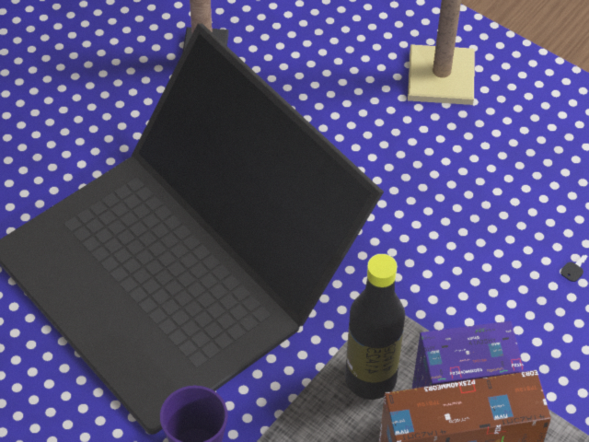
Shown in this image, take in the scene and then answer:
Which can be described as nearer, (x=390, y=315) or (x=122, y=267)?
(x=390, y=315)

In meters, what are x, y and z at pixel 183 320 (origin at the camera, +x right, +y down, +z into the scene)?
(-0.130, 0.117, 1.806)

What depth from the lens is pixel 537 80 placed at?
2.041 m

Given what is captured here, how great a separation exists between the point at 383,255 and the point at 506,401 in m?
0.198

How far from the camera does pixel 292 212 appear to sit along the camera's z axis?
1.794m

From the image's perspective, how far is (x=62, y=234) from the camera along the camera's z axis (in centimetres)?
187.7

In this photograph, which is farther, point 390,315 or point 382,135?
point 382,135

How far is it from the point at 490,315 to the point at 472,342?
221mm

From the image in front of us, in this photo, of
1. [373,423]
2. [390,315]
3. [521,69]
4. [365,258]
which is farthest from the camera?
[521,69]

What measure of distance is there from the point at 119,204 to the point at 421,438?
56.8 cm

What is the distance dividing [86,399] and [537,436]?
0.525m

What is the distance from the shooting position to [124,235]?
6.153 ft

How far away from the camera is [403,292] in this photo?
184.7 centimetres

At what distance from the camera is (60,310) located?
1814 millimetres

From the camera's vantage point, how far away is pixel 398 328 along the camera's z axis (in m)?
1.655

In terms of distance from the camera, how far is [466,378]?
1.590m

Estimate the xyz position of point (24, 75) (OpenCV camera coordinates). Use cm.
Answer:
(-35.7, -19.3, 203.8)
